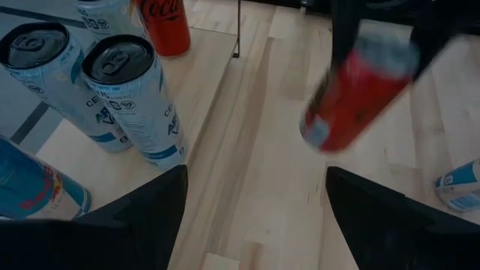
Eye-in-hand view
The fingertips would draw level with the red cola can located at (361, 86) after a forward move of 9.3 cm.
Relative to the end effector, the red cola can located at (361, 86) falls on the right.
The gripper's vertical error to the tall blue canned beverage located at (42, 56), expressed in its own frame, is 5.1 cm up.
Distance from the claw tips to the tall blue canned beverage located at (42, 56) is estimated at 20.2 cm.
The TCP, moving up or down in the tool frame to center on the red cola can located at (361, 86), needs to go 2.9 cm up.
